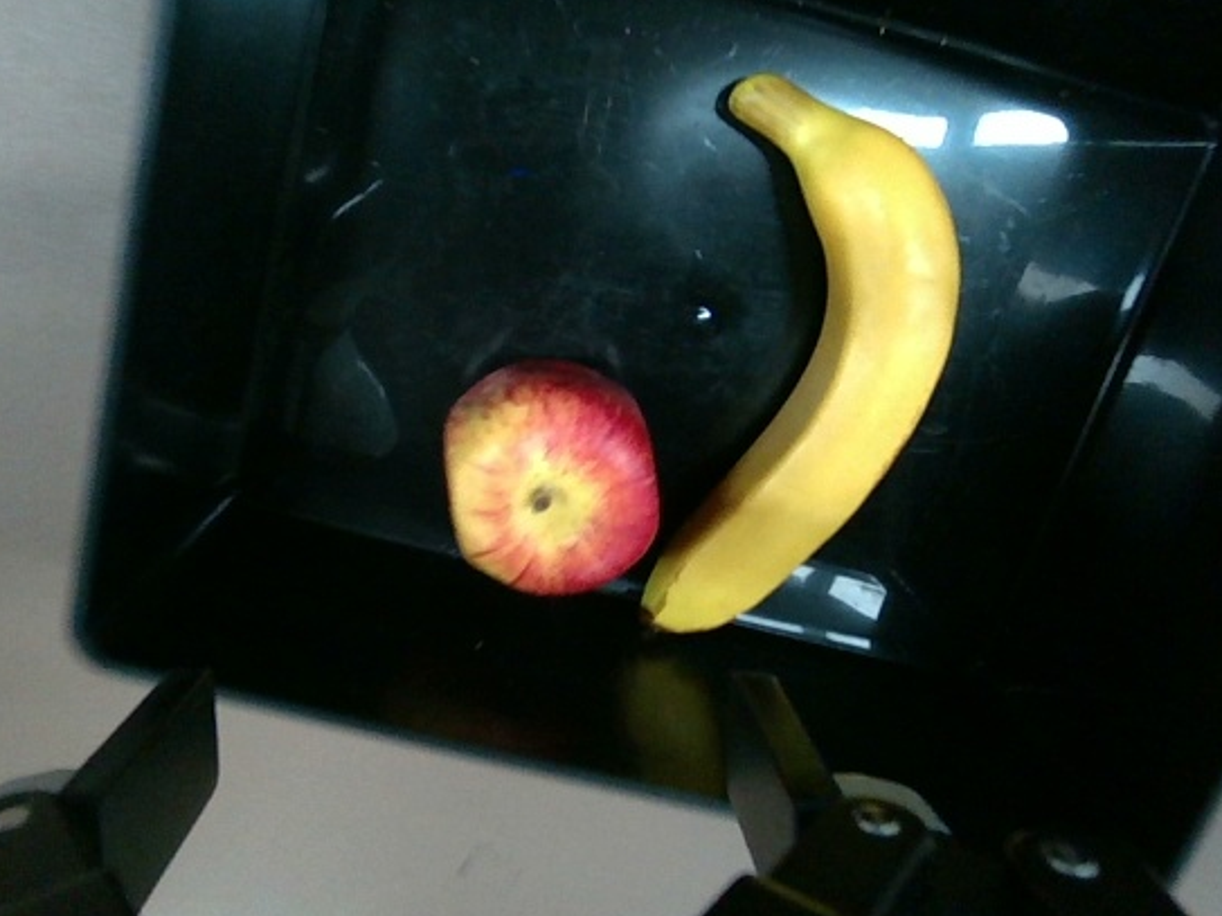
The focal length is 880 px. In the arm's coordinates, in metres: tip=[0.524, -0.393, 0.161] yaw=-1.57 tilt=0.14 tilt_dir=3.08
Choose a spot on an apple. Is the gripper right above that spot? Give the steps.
Apple: pixel (547, 478)
Going straight down, the gripper lands at: (494, 526)
Gap right in the picture ≈ 0.016 m
Gap up in the picture ≈ 0.015 m
Picture right, in the arm's axes = (cos(yaw), sin(yaw)) = (cos(-1.57), sin(-1.57)) = (0.001, -1.000)
Picture up, in the arm's axes = (-sin(yaw), cos(yaw)) = (1.000, 0.001)
Move = gap right × picture right + gap up × picture up = 0.016 × (0.001, -1.000) + 0.015 × (1.000, 0.001) = (0.015, -0.016) m
Target = tip + move = (0.524, -0.393) + (0.015, -0.016) = (0.539, -0.409) m
Distance to move = √(0.015² + (-0.016)²) = 0.022 m
Lined up (within 0.02 m)? 0.022 ≥ 0.02, so no
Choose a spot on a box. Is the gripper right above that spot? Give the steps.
Box: pixel (208, 291)
Going straight down, the gripper lands at: (494, 526)
Gap right in the picture ≈ -0.084 m
Gap up in the picture ≈ 0.069 m
Picture right, in the arm's axes = (cos(yaw), sin(yaw)) = (cos(-1.57), sin(-1.57)) = (0.001, -1.000)
Picture up, in the arm's axes = (-sin(yaw), cos(yaw)) = (1.000, 0.001)
Move = gap right × picture right + gap up × picture up = -0.084 × (0.001, -1.000) + 0.069 × (1.000, 0.001) = (0.069, 0.084) m
Target = tip + move = (0.524, -0.393) + (0.069, 0.084) = (0.593, -0.309) m
Distance to move = √(0.069² + 0.084²) = 0.109 m
Lined up (within 0.02 m)? 0.109 ≥ 0.02, so no
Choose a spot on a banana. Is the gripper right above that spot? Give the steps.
Banana: pixel (847, 370)
Going straight down, the gripper lands at: (494, 526)
Gap right in the picture ≈ 0.113 m
Gap up in the picture ≈ 0.039 m
Picture right, in the arm's axes = (cos(yaw), sin(yaw)) = (cos(-1.57), sin(-1.57)) = (0.001, -1.000)
Picture up, in the arm's axes = (-sin(yaw), cos(yaw)) = (1.000, 0.001)
Move = gap right × picture right + gap up × picture up = 0.113 × (0.001, -1.000) + 0.039 × (1.000, 0.001) = (0.039, -0.113) m
Target = tip + move = (0.524, -0.393) + (0.039, -0.113) = (0.563, -0.506) m
Distance to move = √(0.039² + (-0.113)²) = 0.120 m
Lined up (within 0.02 m)? 0.120 ≥ 0.02, so no
